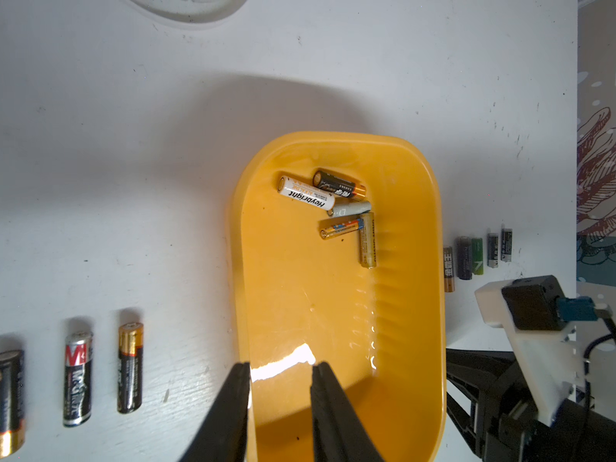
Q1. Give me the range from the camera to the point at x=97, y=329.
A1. roughly 5.9 inches

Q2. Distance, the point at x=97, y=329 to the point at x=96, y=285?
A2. roughly 1.0 inches

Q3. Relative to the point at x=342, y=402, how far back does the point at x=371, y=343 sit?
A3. roughly 7.5 inches

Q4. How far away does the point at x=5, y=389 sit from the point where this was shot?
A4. roughly 4.8 inches

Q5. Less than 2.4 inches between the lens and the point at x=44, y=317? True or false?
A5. false

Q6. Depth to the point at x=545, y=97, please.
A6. roughly 17.3 inches

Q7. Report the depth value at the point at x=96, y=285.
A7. roughly 5.9 inches

